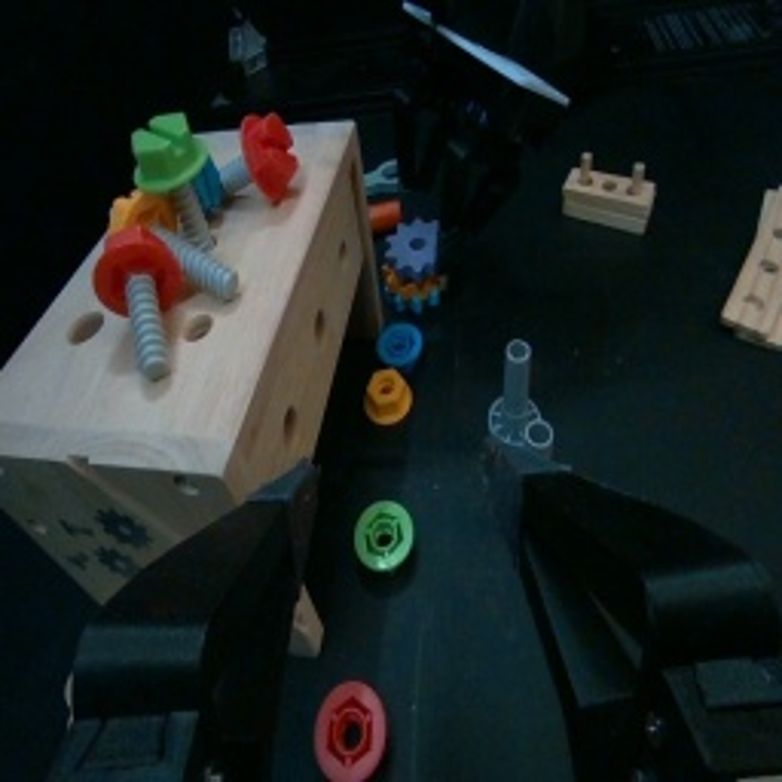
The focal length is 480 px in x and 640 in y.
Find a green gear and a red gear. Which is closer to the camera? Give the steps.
Green gear: pixel (383, 542), depth ≈ 26.1 cm
Red gear: pixel (355, 731), depth ≈ 21.3 cm
Compare the depths: 21.3 < 26.1
Closer: red gear
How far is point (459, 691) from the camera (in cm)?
21.9
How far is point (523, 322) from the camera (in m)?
0.337
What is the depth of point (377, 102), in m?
0.550
